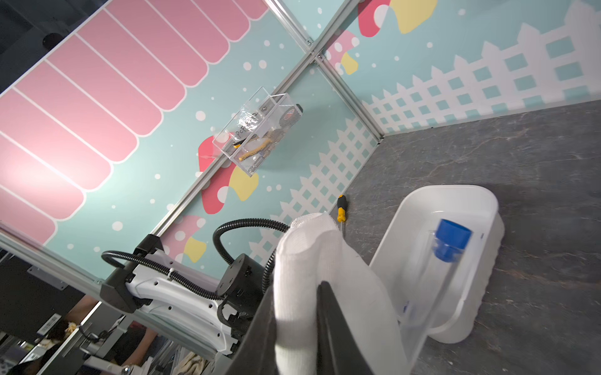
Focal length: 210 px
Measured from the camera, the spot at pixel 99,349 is 72.5 cm away.
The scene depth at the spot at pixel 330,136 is 86.8 cm.
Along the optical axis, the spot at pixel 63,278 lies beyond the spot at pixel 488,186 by 18.5 cm.
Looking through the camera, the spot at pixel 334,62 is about 80.6 cm away.
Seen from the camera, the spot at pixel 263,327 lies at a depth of 6.8 cm.
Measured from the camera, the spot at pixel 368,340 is 10.4 cm away.
